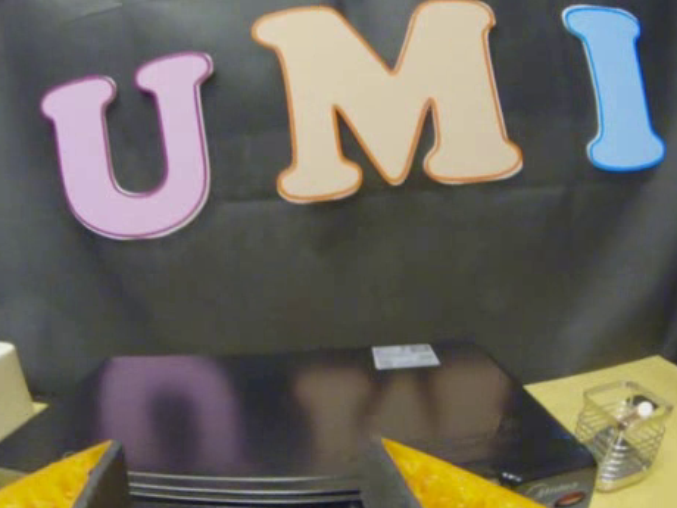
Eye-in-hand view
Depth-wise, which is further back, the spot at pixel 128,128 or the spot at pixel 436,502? The spot at pixel 128,128
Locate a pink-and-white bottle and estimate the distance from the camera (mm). Pink-and-white bottle not visible
